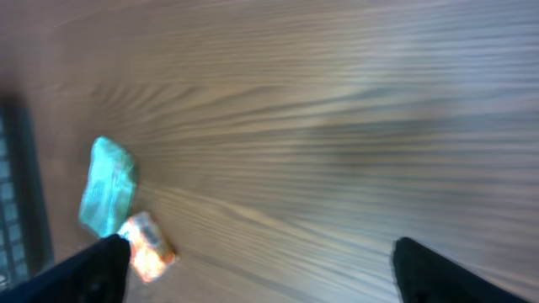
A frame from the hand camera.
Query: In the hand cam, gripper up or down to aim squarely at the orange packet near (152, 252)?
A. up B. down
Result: B
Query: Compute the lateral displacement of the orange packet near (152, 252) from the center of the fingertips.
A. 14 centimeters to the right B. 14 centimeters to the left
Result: B
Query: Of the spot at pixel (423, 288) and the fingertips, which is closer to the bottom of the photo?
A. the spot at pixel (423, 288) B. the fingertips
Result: A
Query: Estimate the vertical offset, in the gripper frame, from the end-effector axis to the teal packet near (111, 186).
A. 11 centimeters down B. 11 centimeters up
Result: A
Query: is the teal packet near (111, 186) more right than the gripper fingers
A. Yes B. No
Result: B
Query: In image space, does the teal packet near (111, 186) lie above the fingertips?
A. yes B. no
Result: A
